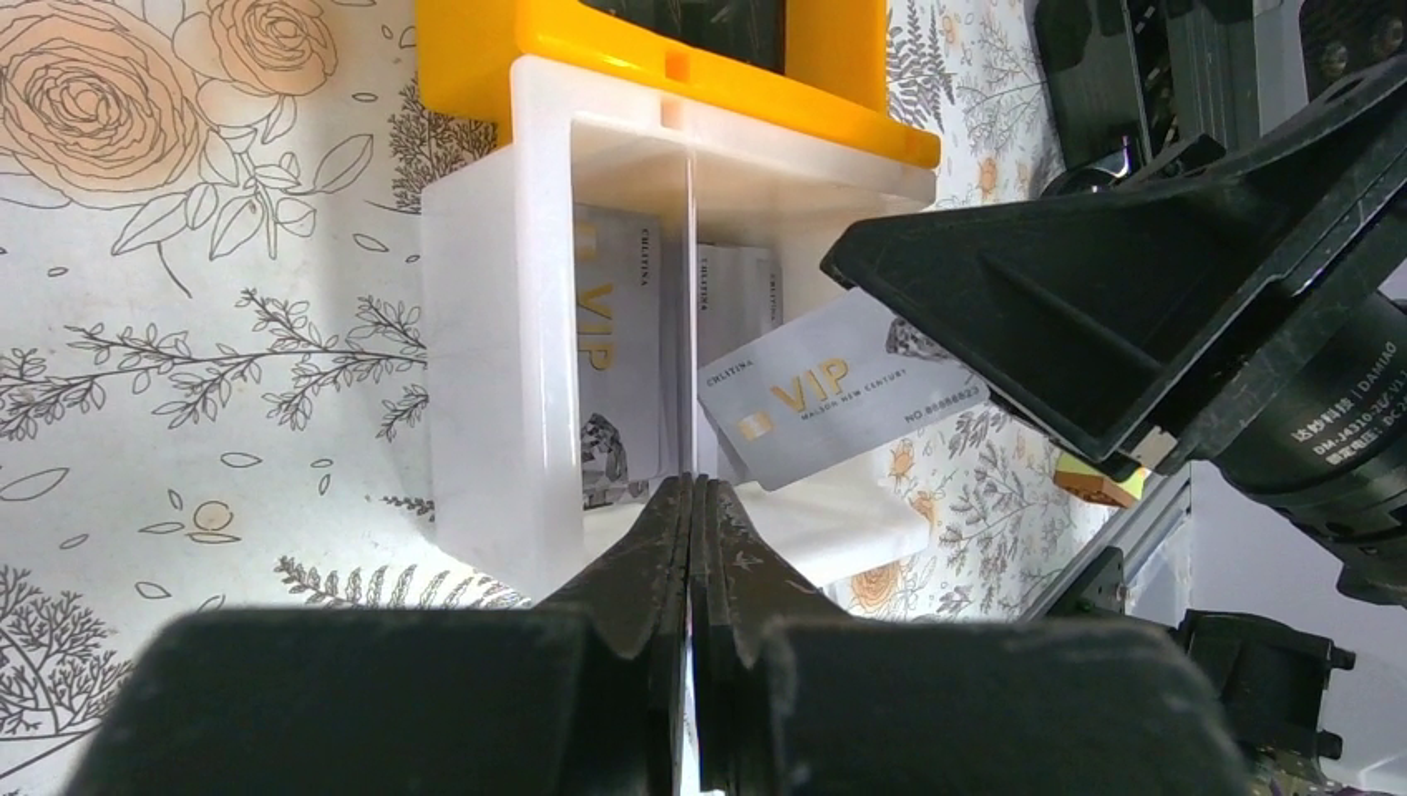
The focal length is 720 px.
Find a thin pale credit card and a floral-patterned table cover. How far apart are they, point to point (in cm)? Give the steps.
Thin pale credit card: pixel (842, 380), depth ~ 18.6 cm
Floral-patterned table cover: pixel (226, 148), depth ~ 16.4 cm
Offset across the image ~ 15.6 cm
Depth offset = 18.6 - 16.4 = 2.2 cm
Straight-line distance = sqrt(offset across the image**2 + depth offset**2) = sqrt(15.6**2 + 2.2**2) = 15.8 cm
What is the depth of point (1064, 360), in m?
0.17
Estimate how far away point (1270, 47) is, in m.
0.37
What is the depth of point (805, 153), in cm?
18.2
